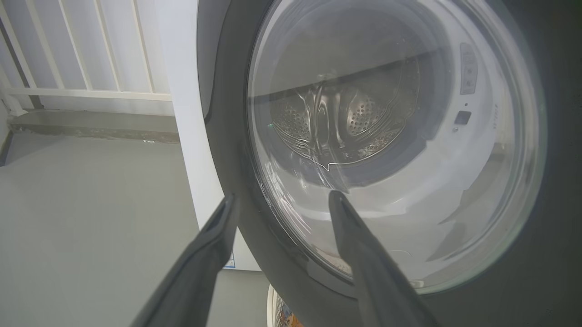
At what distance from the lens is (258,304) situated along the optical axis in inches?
20.34

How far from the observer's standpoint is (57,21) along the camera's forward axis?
3.161 feet

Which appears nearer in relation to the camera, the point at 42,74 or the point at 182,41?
the point at 182,41

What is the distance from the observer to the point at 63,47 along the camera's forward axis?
3.359 feet

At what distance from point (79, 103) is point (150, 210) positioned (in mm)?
1005

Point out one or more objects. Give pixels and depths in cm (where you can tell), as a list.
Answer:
- white railing (82,59): 106.1 cm
- steel drum (350,113)

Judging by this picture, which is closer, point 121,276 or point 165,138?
point 121,276

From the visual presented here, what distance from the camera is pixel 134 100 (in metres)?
1.26

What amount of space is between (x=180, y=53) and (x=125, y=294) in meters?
0.56

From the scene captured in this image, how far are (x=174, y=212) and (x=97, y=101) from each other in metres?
0.99

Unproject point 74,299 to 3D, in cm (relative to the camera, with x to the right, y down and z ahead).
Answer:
(-49.1, 32.6, 48.7)

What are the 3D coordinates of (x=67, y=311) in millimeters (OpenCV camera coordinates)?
(-489, 340, 465)

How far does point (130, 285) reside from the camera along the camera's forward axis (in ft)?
1.74

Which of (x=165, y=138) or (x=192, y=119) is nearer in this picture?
(x=192, y=119)

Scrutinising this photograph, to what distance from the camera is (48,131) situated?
1.14 m

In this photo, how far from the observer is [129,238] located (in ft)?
2.13

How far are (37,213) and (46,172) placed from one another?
11.40 inches

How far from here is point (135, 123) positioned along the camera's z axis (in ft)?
3.99
